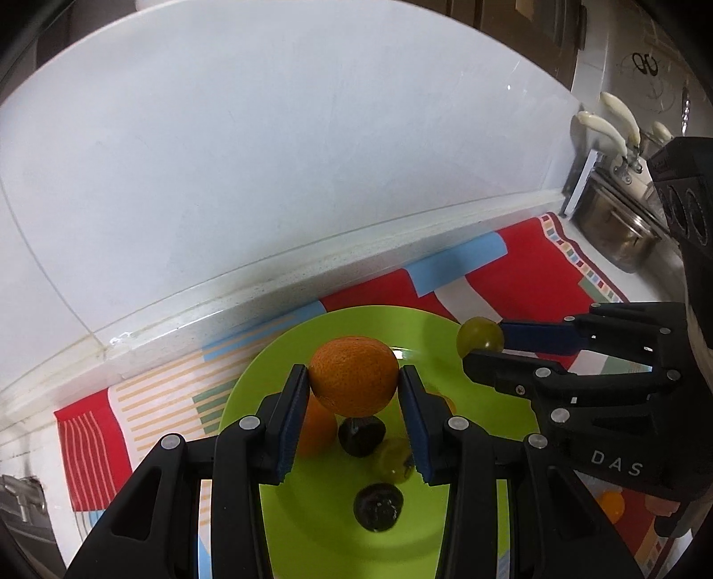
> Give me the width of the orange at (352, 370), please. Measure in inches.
1.4 in
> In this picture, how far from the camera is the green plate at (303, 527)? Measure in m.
0.119 m
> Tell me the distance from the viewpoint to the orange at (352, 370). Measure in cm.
10.2 cm
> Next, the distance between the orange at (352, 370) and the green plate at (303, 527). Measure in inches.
4.4 in
